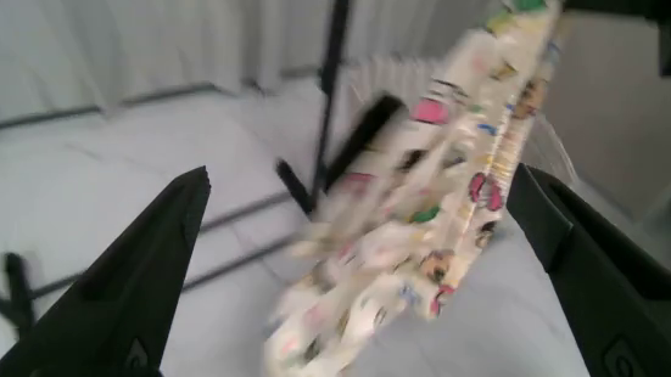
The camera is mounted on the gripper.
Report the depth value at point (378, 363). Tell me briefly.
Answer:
The picture puts point (378, 363) at a depth of 3 ft.
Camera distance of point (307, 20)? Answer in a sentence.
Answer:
In this image, the depth of point (307, 20) is roughly 5 ft.
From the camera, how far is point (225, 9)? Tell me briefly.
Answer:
The z-distance from the camera to point (225, 9) is 4 ft.
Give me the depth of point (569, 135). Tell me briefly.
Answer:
The range from the camera to point (569, 135) is 5 ft.
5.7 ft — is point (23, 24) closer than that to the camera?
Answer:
Yes.
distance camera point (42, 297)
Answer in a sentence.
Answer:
From the viewpoint of this photo, point (42, 297) is 3 ft away.
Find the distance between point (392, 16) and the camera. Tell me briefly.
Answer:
Judging by eye, point (392, 16) is 5 ft from the camera.
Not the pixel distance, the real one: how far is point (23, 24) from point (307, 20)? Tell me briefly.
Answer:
The distance separating point (23, 24) and point (307, 20) is roughly 3 ft.
